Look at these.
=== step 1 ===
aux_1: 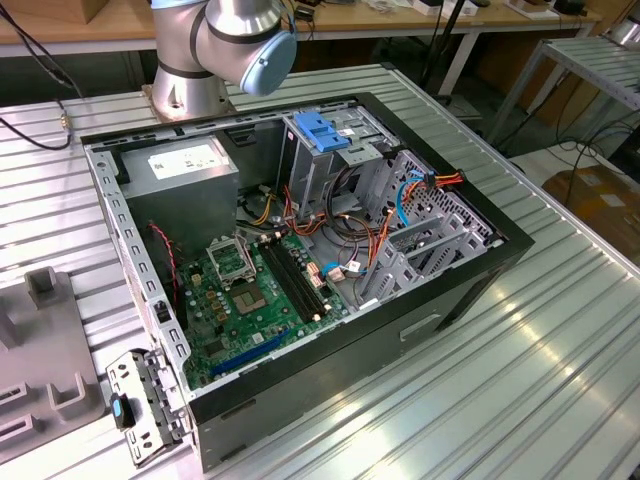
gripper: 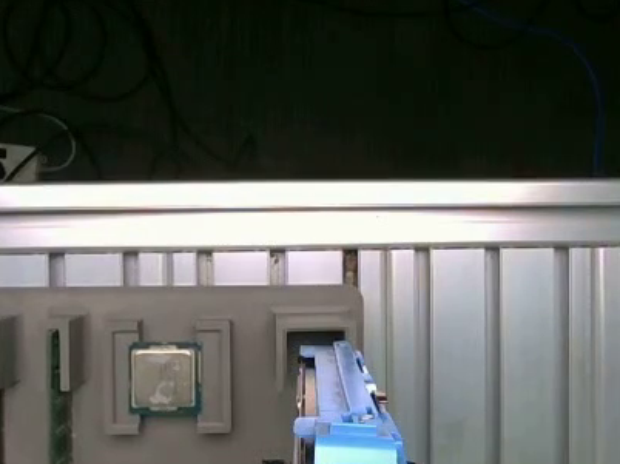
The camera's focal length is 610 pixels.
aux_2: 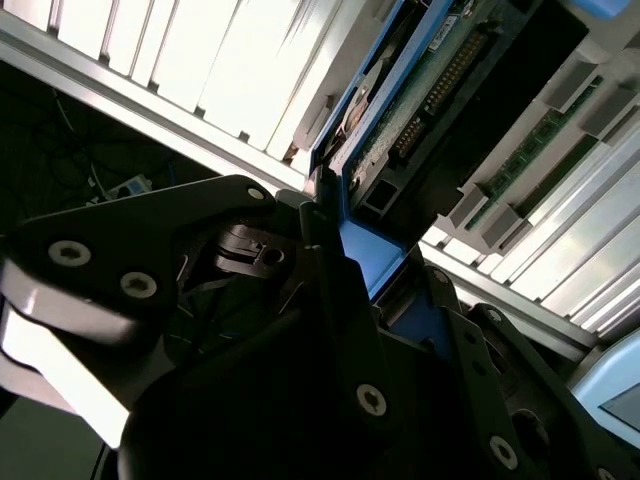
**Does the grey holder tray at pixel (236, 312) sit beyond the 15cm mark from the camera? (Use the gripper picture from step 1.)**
Yes.

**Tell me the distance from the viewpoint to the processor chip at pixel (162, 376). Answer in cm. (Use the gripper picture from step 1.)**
30.8

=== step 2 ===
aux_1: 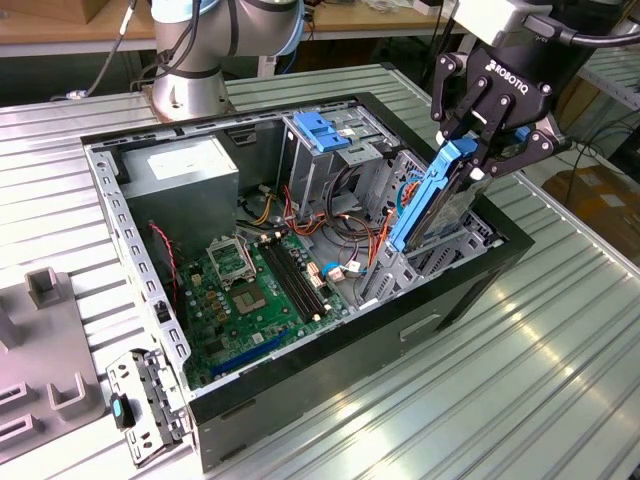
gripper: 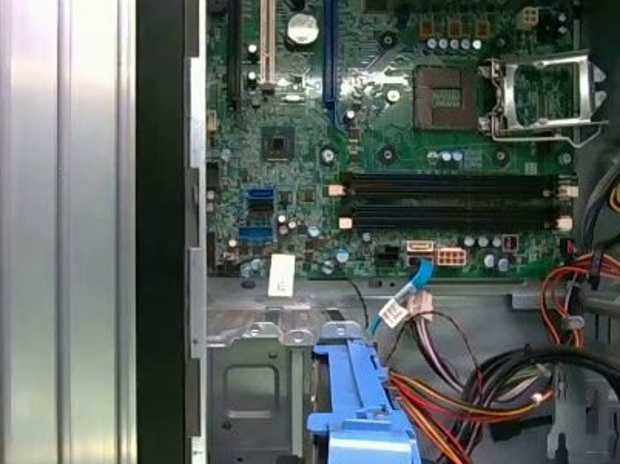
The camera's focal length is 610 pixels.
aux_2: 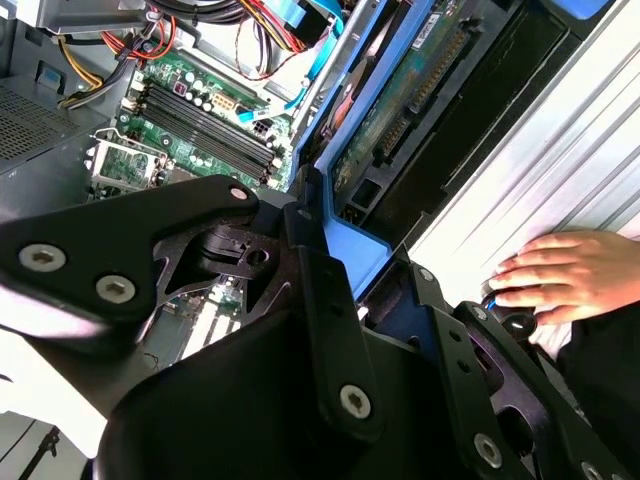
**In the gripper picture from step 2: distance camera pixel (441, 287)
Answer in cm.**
40.9

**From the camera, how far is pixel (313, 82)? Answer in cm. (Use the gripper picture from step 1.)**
116.3

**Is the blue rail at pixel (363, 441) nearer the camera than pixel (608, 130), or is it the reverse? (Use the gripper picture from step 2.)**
blue rail at pixel (363, 441)

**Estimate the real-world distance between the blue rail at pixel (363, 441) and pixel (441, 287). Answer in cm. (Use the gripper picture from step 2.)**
29.7

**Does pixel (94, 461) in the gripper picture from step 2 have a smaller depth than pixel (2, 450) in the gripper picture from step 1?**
No.

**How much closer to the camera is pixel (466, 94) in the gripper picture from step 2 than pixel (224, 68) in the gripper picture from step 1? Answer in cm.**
75.7

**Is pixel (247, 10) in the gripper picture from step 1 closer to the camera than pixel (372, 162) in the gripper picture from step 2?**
No.

